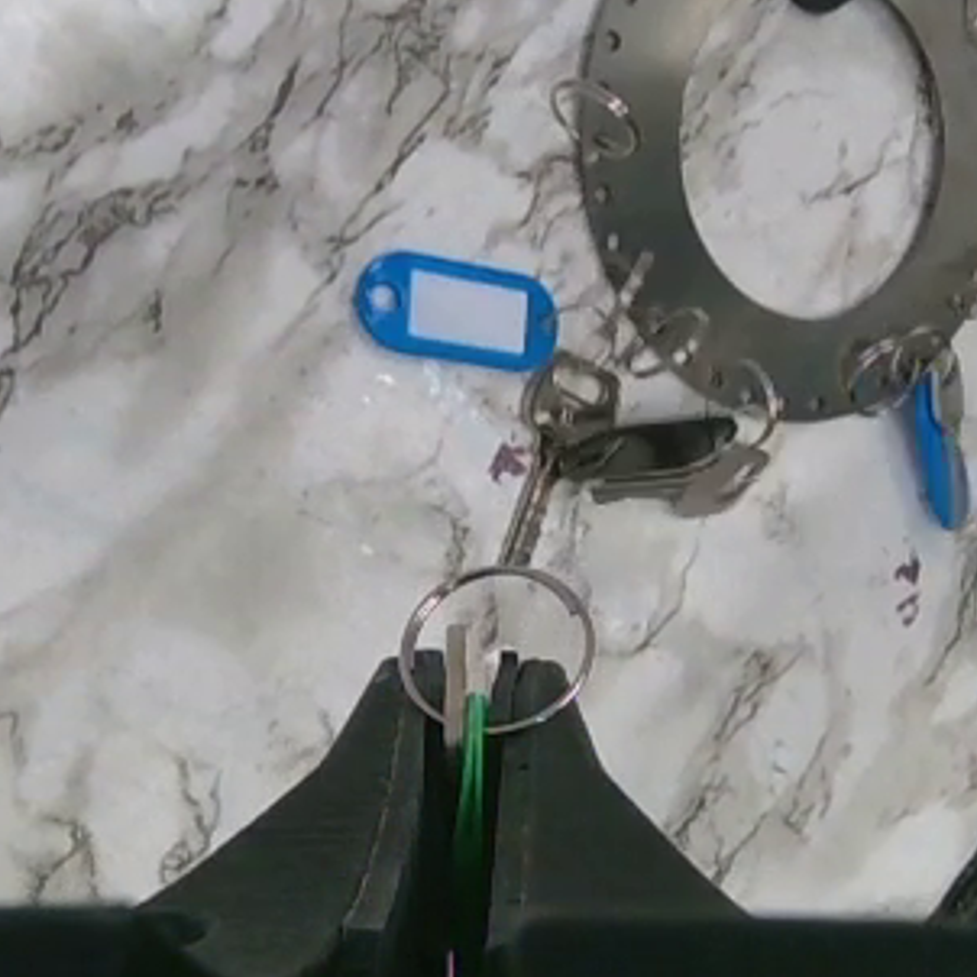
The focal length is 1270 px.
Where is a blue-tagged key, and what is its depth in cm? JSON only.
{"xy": [431, 305], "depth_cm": 27.7}
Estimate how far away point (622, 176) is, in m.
0.298
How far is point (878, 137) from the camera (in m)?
0.336
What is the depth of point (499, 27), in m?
0.278
